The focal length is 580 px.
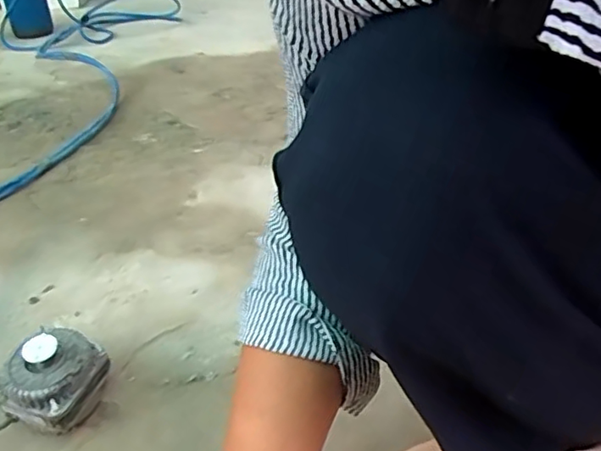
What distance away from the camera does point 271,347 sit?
35.8 cm

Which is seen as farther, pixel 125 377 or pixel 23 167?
pixel 23 167

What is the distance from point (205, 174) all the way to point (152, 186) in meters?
0.079

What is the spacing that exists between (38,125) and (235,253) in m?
0.533

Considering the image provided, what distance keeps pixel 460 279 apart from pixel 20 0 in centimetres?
148.3

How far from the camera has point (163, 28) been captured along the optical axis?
1462 mm

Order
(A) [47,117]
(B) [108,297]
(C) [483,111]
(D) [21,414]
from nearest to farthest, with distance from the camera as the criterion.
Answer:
(C) [483,111] < (D) [21,414] < (B) [108,297] < (A) [47,117]

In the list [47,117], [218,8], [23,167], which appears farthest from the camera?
[218,8]

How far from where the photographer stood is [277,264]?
377 mm

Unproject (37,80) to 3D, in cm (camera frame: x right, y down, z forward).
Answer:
(-54.7, -30.0, 117.4)

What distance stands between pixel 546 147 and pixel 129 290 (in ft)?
1.982

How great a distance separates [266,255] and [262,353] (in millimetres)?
64

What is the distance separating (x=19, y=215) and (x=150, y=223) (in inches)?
7.42

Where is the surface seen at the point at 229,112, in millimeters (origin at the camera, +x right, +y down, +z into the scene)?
(-127, -202, 1019)

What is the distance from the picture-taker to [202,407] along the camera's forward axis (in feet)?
1.834

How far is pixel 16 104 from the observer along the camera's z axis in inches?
42.23

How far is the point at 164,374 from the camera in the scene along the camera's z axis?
0.596 m

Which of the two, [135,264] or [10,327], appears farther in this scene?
[135,264]

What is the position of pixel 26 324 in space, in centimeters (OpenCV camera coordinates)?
(-30.4, 10.9, 63.9)

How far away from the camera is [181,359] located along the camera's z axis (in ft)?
2.003

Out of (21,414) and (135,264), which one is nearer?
(21,414)

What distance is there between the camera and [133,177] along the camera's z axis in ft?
2.828

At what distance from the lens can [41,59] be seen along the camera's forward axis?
1245 millimetres
